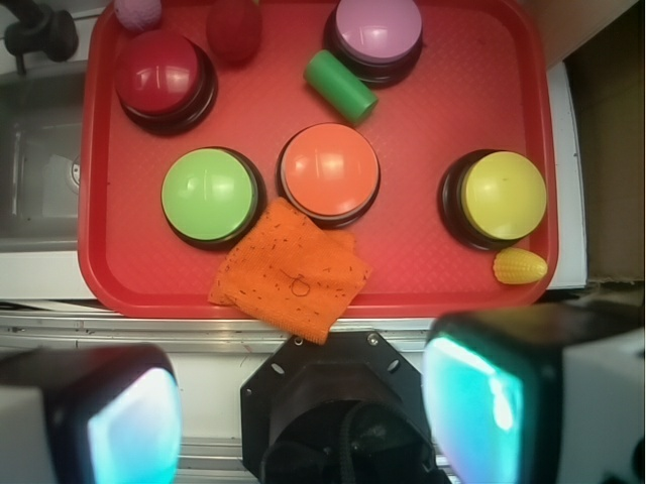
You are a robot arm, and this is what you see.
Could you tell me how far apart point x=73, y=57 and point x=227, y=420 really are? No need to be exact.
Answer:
36 centimeters
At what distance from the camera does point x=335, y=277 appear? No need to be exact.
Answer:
26 centimeters
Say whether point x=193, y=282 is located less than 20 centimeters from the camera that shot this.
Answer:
nope
